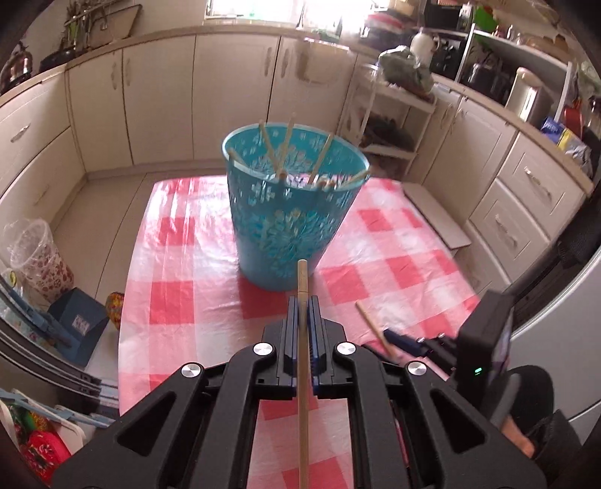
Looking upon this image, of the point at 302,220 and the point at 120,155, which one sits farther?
the point at 120,155

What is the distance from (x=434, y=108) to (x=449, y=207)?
480 mm

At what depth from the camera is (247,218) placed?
0.642 feet

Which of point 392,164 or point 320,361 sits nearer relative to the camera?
point 320,361

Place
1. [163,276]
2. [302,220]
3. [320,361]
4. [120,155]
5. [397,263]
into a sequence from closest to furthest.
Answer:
[320,361] → [302,220] → [163,276] → [397,263] → [120,155]

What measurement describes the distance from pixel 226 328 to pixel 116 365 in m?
0.594

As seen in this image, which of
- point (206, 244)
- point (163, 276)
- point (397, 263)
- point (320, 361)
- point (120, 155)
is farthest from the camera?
point (120, 155)

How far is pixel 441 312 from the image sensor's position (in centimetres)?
28.7

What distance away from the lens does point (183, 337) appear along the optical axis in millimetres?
210

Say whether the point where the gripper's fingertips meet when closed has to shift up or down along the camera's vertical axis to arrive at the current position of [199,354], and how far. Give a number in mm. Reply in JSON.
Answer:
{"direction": "down", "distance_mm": 78}

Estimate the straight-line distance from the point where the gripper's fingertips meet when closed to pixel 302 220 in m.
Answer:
0.075

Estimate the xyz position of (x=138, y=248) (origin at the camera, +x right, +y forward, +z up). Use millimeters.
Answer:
(-220, 261, -5)

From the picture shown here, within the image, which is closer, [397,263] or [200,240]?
[200,240]

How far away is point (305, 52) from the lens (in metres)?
0.723

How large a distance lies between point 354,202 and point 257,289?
259 millimetres

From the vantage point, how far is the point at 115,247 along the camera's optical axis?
0.737 metres

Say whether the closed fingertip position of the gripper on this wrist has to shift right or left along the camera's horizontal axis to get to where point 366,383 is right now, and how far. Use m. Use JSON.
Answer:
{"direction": "right", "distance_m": 0.021}

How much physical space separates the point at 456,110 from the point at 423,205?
0.493 m

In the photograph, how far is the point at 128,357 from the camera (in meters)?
0.173

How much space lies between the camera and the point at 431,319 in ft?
0.914

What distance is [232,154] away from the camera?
16.6 cm

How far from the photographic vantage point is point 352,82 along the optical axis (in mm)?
903

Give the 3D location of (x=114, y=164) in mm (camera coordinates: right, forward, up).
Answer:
(-1040, 938, 449)

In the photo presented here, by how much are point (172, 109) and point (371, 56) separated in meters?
0.994

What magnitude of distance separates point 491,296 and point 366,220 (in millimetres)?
288

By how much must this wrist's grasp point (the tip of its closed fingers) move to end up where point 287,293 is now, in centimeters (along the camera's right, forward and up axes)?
(-1.3, 14.7, -2.4)

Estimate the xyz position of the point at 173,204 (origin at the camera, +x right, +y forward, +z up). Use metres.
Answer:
(-0.204, 0.334, 0.064)
